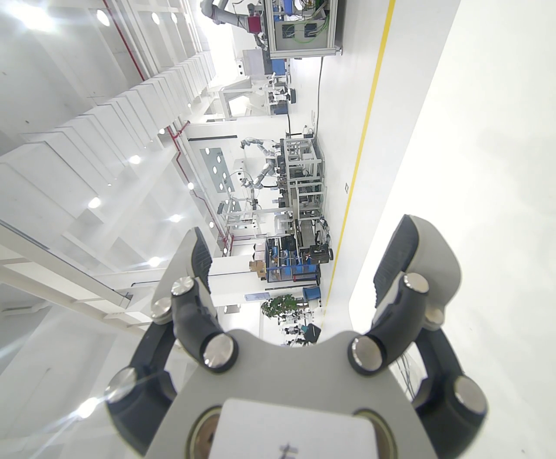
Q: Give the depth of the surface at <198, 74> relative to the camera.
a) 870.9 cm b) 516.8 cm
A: b
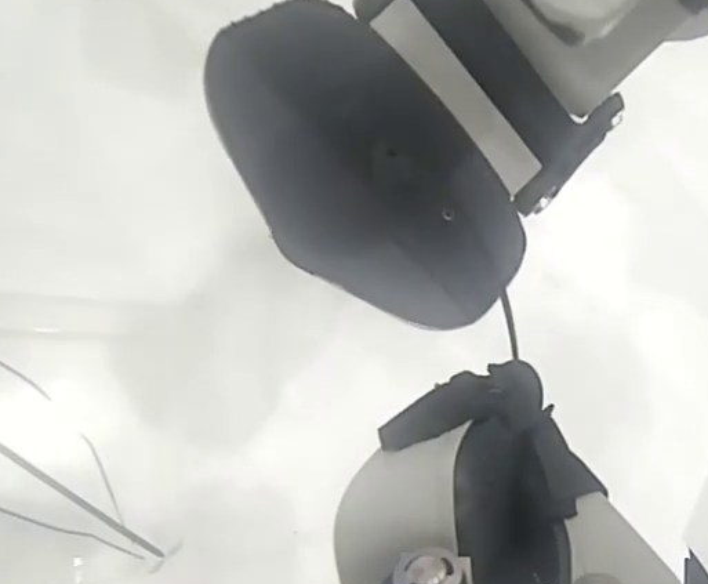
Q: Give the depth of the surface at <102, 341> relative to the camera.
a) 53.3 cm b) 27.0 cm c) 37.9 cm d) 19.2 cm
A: b
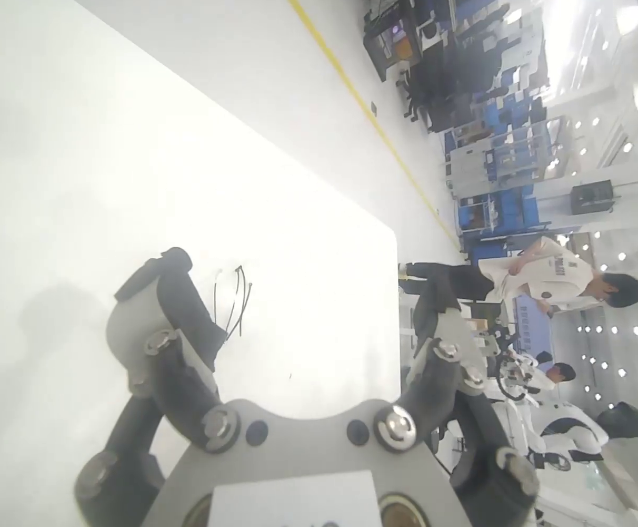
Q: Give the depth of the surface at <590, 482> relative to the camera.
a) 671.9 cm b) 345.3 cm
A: b
